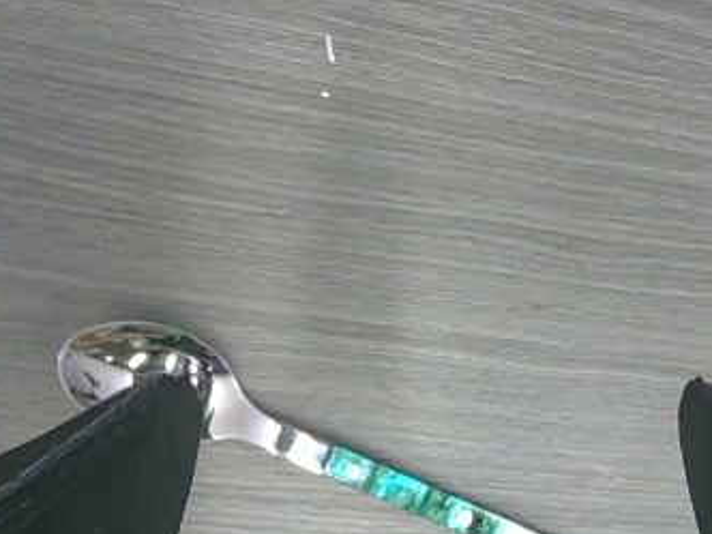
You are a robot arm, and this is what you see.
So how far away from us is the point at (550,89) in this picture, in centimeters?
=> Approximately 33.9 cm.
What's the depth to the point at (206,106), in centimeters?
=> Roughly 32.1 cm from the viewpoint.
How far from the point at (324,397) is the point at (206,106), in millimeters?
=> 117 mm or so.
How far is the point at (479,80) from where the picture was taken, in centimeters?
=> Roughly 33.5 cm.
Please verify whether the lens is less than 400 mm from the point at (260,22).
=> yes
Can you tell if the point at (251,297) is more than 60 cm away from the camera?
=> no
